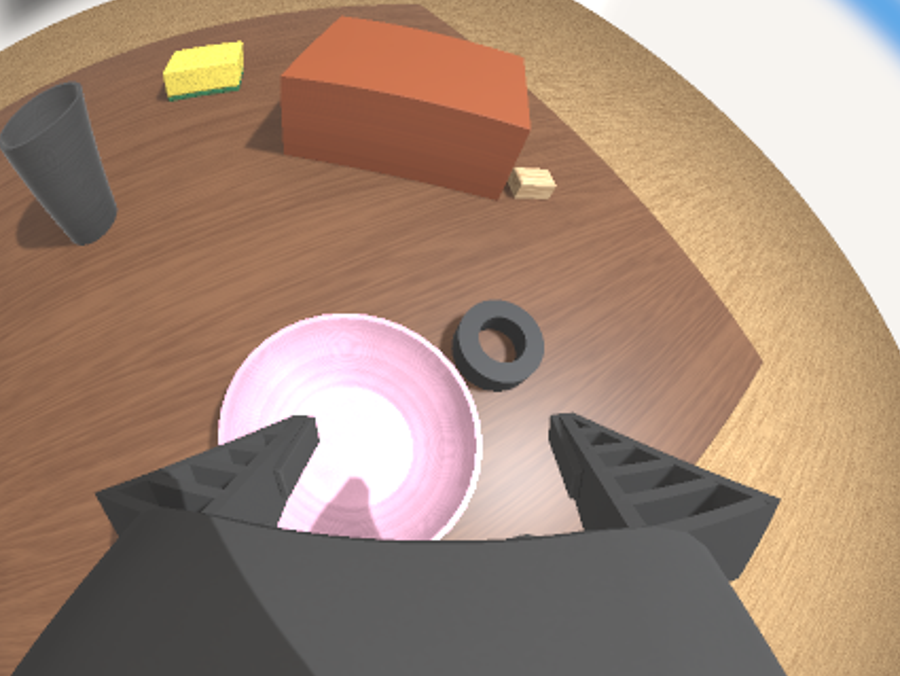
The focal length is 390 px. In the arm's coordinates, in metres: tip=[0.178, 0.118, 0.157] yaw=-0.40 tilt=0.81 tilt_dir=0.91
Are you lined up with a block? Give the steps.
Block: at (530, 183)
Where the gripper would land if it went straight down: (394, 469)
Gap right in the image ~ 0.102 m
Gap up in the image ~ 0.234 m
Image right, in the arm's axes = (cos(yaw), sin(yaw)) = (cos(-0.40), sin(-0.40)) = (0.921, -0.389)
Image up, in the arm's axes = (-sin(yaw), cos(yaw)) = (0.389, 0.921)
Move = gap right * image right + gap up * image up = 0.102 * (0.921, -0.389) + 0.234 * (0.389, 0.921) = (0.185, 0.176) m
New position = tip + move = (0.178, 0.118) + (0.185, 0.176) = (0.363, 0.294) m
Length of the move = sqrt(0.185**2 + 0.176**2) = 0.255 m
Lined up (within 0.02 m)? 0.255 >= 0.02, so no
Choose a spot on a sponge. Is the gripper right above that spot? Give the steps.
Sponge: at (204, 70)
Where the gripper would land if it went straight down: (394, 469)
Gap right in the image ~ -0.239 m
Gap up in the image ~ 0.337 m
Image right, in the arm's axes = (cos(yaw), sin(yaw)) = (cos(-0.40), sin(-0.40)) = (0.921, -0.389)
Image up, in the arm's axes = (-sin(yaw), cos(yaw)) = (0.389, 0.921)
Move = gap right * image right + gap up * image up = -0.239 * (0.921, -0.389) + 0.337 * (0.389, 0.921) = (-0.089, 0.403) m
New position = tip + move = (0.178, 0.118) + (-0.089, 0.403) = (0.089, 0.521) m
Length of the move = sqrt((-0.089)**2 + 0.403**2) = 0.413 m
Lined up (within 0.02 m)? 0.413 >= 0.02, so no
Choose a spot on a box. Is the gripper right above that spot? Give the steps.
Box: at (407, 107)
Where the gripper would land if it went straight down: (394, 469)
Gap right in the image ~ -0.015 m (as if seen from straight overhead; perspective puts the point's pixel right of the landing spot)
Gap up in the image ~ 0.234 m
Image right, in the arm's axes = (cos(yaw), sin(yaw)) = (cos(-0.40), sin(-0.40)) = (0.921, -0.389)
Image up, in the arm's axes = (-sin(yaw), cos(yaw)) = (0.389, 0.921)
Move = gap right * image right + gap up * image up = -0.015 * (0.921, -0.389) + 0.234 * (0.389, 0.921) = (0.077, 0.221) m
New position = tip + move = (0.178, 0.118) + (0.077, 0.221) = (0.255, 0.339) m
Length of the move = sqrt(0.077**2 + 0.221**2) = 0.234 m
Lined up (within 0.02 m)? 0.234 >= 0.02, so no
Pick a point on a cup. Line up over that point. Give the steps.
Cup: at (62, 162)
Where the gripper would land if it went straight down: (394, 469)
Gap right in the image ~ -0.248 m
Gap up in the image ~ 0.133 m
Image right, in the arm's axes = (cos(yaw), sin(yaw)) = (cos(-0.40), sin(-0.40)) = (0.921, -0.389)
Image up, in the arm's axes = (-sin(yaw), cos(yaw)) = (0.389, 0.921)
Move = gap right * image right + gap up * image up = -0.248 * (0.921, -0.389) + 0.133 * (0.389, 0.921) = (-0.177, 0.219) m
New position = tip + move = (0.178, 0.118) + (-0.177, 0.219) = (0.001, 0.337) m
Length of the move = sqrt((-0.177)**2 + 0.219**2) = 0.282 m
Lined up already (within 0.02 m)? 0.282 >= 0.02, so no
